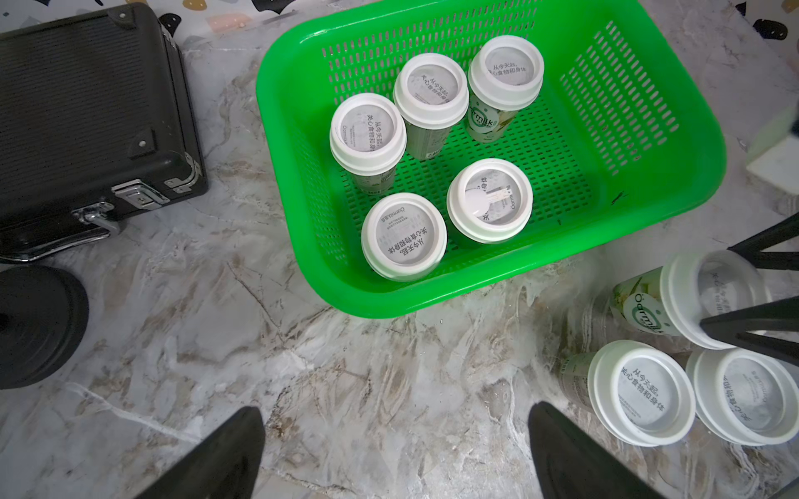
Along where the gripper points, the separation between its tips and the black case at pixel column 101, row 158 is 208 mm.
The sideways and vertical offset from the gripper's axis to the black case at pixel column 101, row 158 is 271 mm left and 48 mm up.
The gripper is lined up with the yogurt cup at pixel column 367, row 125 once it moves 24 mm left and 74 mm up.
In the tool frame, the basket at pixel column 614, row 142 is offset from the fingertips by 237 mm right, 55 mm up and 260 mm forward.
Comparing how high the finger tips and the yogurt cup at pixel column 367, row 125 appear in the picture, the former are lower.
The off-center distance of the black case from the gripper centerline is 271 mm left.
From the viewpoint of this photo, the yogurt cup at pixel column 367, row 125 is 248 mm away.
